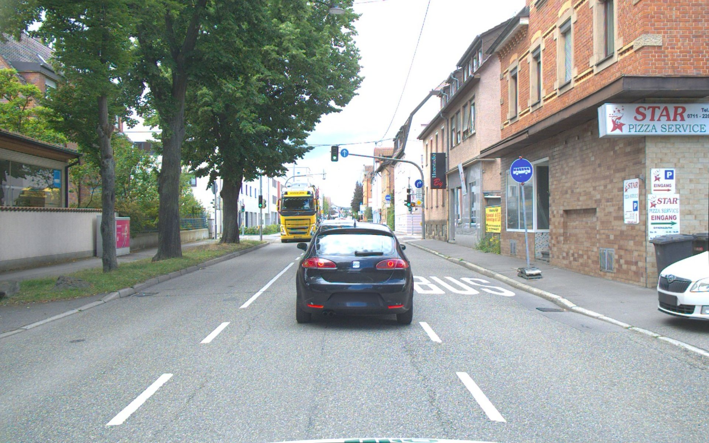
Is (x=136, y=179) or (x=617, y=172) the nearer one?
(x=617, y=172)

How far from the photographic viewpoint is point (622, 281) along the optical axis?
13.1 meters

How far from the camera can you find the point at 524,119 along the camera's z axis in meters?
20.4

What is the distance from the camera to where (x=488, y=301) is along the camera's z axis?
11444 millimetres

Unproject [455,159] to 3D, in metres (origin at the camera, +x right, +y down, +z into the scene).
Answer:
(5.21, -3.06, 32.66)

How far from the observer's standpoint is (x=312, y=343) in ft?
25.8

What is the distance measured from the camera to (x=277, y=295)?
39.4ft

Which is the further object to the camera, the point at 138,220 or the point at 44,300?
the point at 138,220

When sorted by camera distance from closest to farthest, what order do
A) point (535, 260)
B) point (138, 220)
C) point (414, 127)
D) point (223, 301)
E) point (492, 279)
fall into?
point (223, 301) → point (492, 279) → point (535, 260) → point (138, 220) → point (414, 127)

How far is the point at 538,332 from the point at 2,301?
959 centimetres

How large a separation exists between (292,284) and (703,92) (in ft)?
31.5

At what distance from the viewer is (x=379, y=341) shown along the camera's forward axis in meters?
7.63

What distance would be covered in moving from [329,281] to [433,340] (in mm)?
1586

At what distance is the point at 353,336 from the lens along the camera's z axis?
26.0 ft

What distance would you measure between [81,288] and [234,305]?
397 centimetres

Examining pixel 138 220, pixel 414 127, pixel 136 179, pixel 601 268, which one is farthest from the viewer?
pixel 414 127

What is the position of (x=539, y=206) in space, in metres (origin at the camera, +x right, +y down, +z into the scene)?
(5.80, -0.36, 19.27)

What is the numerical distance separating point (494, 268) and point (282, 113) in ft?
65.5

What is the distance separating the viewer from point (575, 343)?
7513 millimetres

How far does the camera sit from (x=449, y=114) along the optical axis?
34.4 m

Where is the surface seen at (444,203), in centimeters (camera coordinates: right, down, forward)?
(521, -82, 3685)

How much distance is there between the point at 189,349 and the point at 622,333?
19.1 ft

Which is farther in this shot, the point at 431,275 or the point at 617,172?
the point at 431,275
